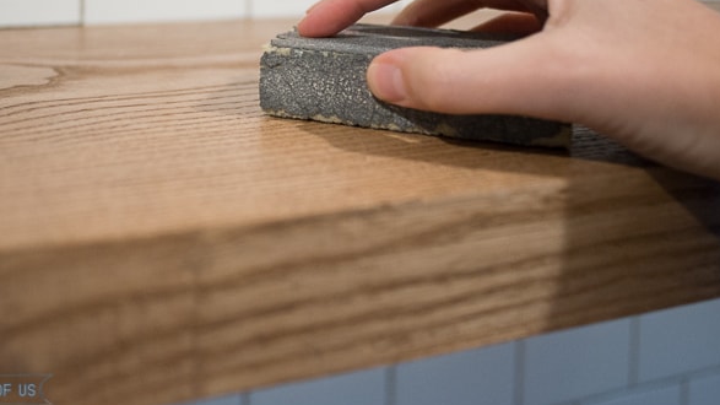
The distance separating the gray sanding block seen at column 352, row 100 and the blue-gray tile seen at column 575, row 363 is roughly 48.3 cm.
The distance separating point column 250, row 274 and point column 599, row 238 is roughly 12.5 cm.
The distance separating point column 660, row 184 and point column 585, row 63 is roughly 5.0 cm.
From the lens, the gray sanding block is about 51.5 cm away.
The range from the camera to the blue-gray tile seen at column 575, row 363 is 92.8 cm.
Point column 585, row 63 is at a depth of 46.5 cm.
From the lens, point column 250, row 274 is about 41.7 cm away.
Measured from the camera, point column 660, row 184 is 46.9 cm away.
